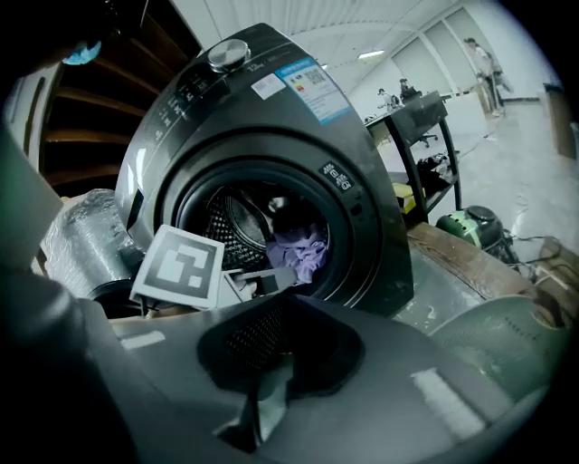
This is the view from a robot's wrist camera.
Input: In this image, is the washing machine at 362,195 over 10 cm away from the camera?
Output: yep
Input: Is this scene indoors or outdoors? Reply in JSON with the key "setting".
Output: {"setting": "indoors"}
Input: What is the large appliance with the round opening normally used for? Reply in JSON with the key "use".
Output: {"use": "washing clothes"}
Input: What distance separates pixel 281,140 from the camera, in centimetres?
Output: 16.9
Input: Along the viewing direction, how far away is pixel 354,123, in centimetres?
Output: 15.7
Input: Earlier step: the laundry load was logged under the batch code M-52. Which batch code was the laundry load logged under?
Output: Batch code M-52
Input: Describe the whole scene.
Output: A dark front-loading washing machine stands open in a large, bright room, with a purple cloth at its opening and a black-and-white square marker in front of it. To the right are a dark cart, a green and black machine on the floor and a pale green basket-like object. People can be seen in the background, and parts of the gripper fill the lower part of the view.
